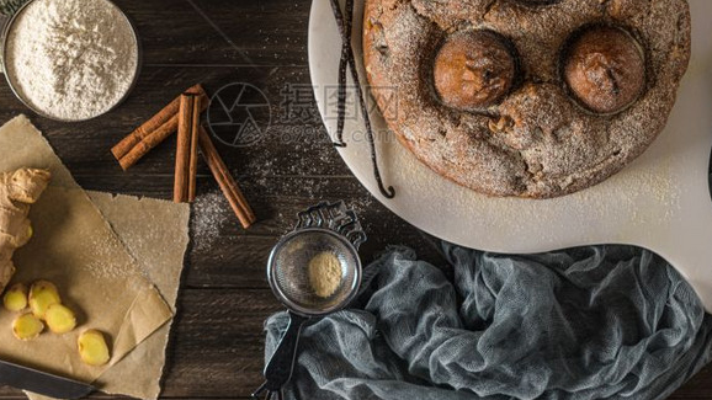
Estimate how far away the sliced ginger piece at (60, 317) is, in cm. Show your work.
Edge pixels: (43, 319), (76, 319)
Actual size ≈ 2.3 cm
Apparent size = 76 − 43 = 33 px
Focal length ≈ 1050 px
Distance from the camera = focal length × actual size / apparent size = 1050 × 2.3 / 33 = 73.2 cm
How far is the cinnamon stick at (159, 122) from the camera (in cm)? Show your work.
Edge pixels: (116, 161), (204, 91)
Actual size ≈ 7.8 cm
Apparent size = √((204 − 116)² + (161 − 91)²) = 112 px
Distance from the camera = focal length × actual size / apparent size = 1050 × 7.8 / 112 = 73.1 cm
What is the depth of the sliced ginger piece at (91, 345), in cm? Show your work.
Edge pixels: (94, 329), (94, 367)
Actual size ≈ 2.6 cm
Apparent size = 367 − 329 = 38 px
Distance from the camera = focal length × actual size / apparent size = 1050 × 2.6 / 38 = 71.8 cm
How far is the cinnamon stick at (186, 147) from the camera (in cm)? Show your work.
Edge pixels: (190, 92), (184, 203)
Actual size ≈ 7.6 cm
Apparent size = √((190 − 184)² + (203 − 92)²) = 111 px
Distance from the camera = focal length × actual size / apparent size = 1050 × 7.6 / 111 = 71.9 cm
